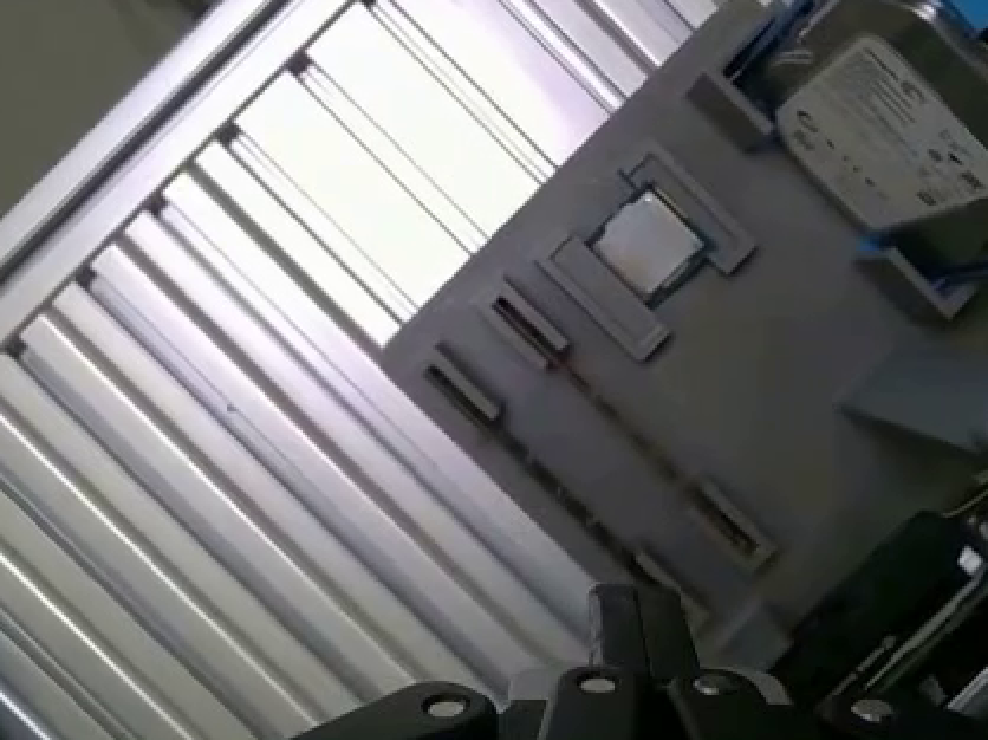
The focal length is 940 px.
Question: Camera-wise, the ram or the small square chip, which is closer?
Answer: It looks like the ram is nearer.

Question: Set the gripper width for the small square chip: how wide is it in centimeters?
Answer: It measures about 3.4 centimeters.

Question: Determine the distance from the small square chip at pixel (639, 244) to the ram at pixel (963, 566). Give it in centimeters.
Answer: That's roughly 15.9 centimeters.

